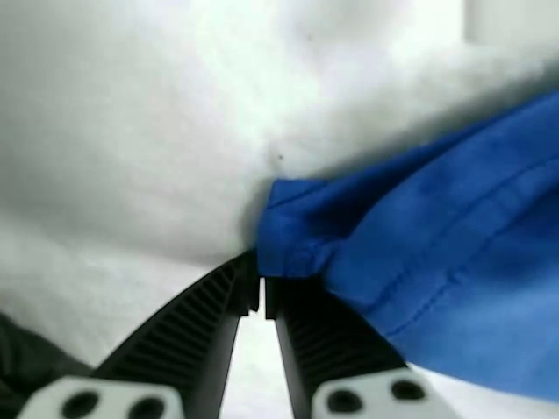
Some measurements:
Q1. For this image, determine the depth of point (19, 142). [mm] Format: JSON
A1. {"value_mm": 108}

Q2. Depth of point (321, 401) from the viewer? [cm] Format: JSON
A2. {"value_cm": 7.2}

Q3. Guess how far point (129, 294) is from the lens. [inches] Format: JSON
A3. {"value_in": 6.0}

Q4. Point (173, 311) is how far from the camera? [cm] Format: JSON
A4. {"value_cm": 9.9}

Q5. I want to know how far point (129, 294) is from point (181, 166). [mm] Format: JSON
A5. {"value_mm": 66}

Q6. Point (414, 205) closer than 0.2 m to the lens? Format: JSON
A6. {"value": true}

